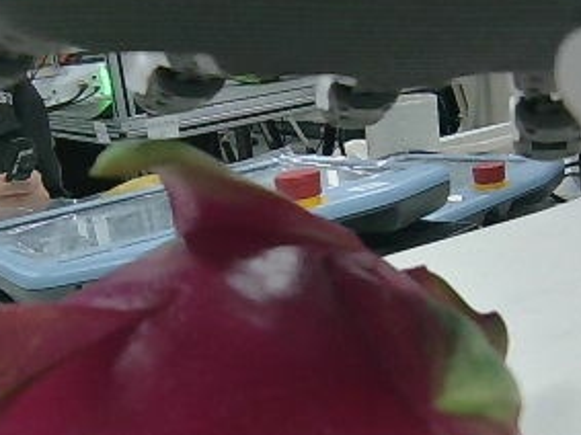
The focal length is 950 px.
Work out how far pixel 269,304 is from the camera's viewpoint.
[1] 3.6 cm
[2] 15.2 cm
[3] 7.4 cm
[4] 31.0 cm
2
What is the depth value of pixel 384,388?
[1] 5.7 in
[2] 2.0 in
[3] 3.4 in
1
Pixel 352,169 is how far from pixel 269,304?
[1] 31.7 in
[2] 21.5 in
2
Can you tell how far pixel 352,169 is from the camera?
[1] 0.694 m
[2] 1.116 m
1
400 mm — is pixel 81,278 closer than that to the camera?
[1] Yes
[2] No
2
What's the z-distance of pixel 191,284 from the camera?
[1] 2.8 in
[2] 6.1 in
2
